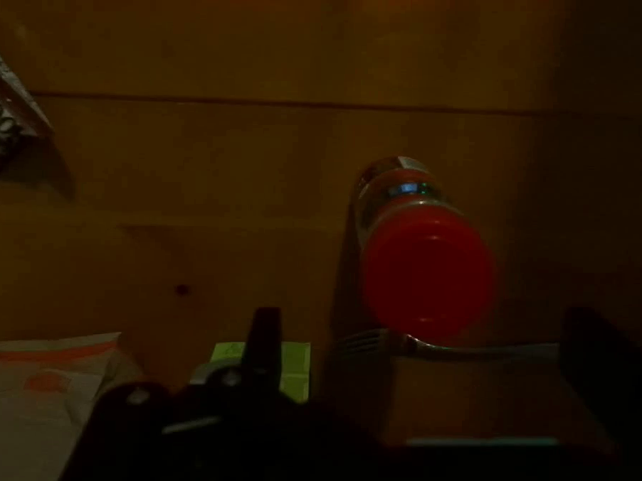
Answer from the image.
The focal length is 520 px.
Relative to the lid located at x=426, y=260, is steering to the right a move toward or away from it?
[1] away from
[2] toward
2
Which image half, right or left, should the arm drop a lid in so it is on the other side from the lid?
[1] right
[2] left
2
